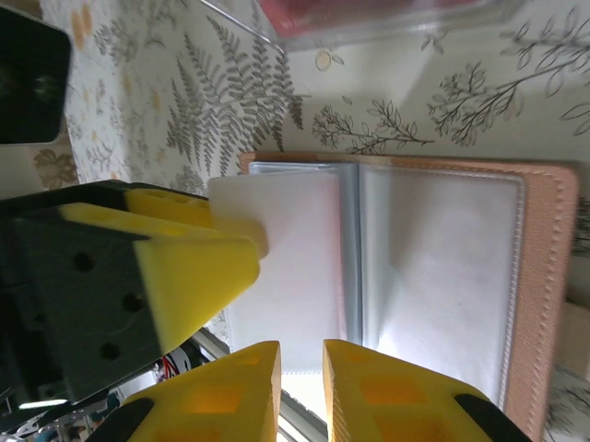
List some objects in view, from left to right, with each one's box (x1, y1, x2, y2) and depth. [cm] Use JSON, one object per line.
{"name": "black smartphone", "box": [0, 6, 72, 145], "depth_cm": 12.4}
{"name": "clear plastic box", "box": [201, 0, 525, 51], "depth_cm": 15.4}

